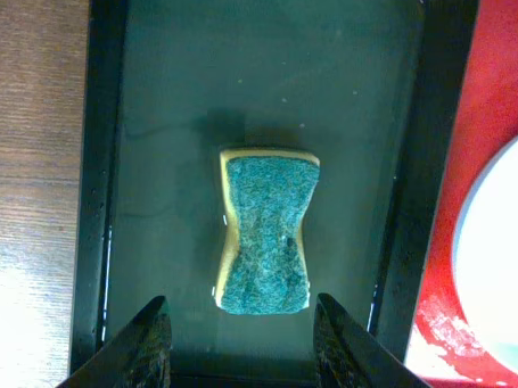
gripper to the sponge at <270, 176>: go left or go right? right
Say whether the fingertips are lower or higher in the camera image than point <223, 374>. higher
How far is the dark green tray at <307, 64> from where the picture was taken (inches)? 8.6 inches
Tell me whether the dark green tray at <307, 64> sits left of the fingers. no
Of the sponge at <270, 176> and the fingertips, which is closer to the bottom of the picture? the fingertips
